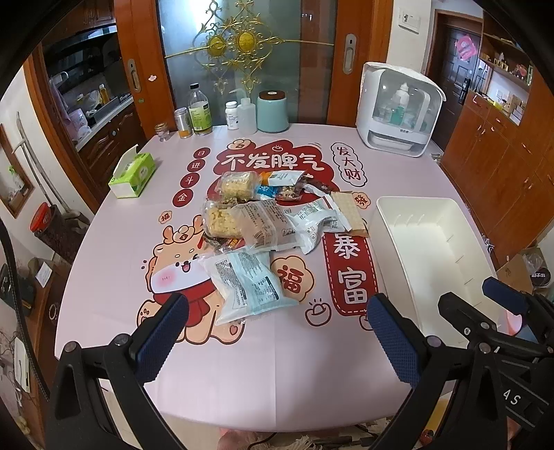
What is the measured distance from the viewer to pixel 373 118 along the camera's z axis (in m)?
0.534

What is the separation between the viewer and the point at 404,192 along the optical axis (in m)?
0.505

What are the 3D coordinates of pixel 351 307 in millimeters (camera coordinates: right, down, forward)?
(131, 125, 335)

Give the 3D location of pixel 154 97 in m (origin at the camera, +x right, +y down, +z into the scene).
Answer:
(-0.471, -0.537, 0.603)

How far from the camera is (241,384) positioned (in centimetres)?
26.2

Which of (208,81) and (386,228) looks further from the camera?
(208,81)

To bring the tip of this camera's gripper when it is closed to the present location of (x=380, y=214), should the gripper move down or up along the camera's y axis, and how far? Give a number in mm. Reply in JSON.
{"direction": "up", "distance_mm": 70}

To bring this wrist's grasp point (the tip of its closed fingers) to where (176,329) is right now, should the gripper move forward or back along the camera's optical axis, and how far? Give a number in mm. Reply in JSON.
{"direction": "back", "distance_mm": 38}

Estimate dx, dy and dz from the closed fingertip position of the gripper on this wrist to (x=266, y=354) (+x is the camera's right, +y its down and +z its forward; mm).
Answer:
(-13, 151, 162)

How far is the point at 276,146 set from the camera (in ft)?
2.039

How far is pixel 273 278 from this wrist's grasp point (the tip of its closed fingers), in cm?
19.8

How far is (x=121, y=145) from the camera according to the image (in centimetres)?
127.6

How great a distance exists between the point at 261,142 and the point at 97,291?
626 millimetres

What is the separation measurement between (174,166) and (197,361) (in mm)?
542

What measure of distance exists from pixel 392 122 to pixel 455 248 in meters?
0.432

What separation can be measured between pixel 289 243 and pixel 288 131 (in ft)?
1.593

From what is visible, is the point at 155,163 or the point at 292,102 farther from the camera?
the point at 292,102

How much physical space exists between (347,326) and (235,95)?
80.1cm

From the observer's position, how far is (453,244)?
14.97 inches

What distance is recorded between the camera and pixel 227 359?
28.6 cm

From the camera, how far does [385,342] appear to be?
0.084 metres

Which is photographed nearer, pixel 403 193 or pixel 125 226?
pixel 125 226

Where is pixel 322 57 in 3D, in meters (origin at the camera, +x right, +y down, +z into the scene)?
(0.162, -0.615, 0.539)

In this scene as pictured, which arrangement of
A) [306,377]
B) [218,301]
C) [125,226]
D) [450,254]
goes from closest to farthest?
[306,377] < [218,301] < [450,254] < [125,226]

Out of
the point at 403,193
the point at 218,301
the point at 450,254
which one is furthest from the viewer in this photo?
the point at 403,193

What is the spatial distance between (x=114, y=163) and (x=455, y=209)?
1.945 meters

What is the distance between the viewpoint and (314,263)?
38.7 centimetres
